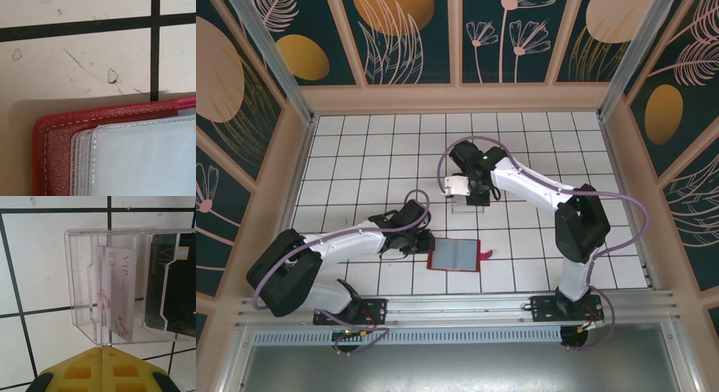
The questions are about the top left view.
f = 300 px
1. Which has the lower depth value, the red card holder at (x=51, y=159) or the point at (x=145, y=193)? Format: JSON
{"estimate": "red card holder at (x=51, y=159)"}
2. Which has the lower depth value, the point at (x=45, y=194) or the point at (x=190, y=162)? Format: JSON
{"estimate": "point at (x=45, y=194)"}
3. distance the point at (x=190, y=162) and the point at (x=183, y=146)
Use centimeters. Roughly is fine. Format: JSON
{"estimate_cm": 1}
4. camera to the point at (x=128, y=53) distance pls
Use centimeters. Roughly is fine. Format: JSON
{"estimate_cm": 11}
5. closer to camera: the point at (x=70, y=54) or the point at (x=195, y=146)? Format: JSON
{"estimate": "point at (x=70, y=54)"}
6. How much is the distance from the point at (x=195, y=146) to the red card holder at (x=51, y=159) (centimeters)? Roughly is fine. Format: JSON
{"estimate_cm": 6}
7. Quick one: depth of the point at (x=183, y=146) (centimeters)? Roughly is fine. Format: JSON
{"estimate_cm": 12}
